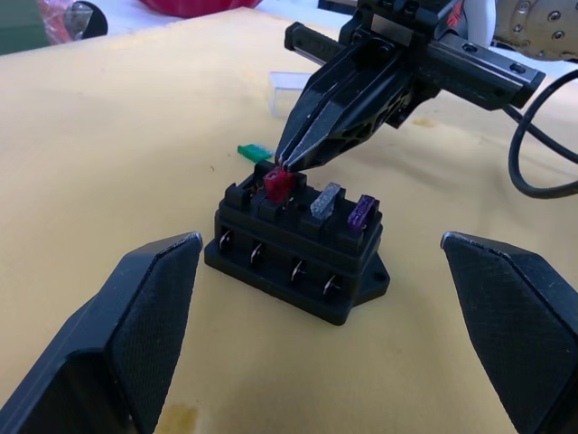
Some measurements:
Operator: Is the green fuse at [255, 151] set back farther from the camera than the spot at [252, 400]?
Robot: Yes.
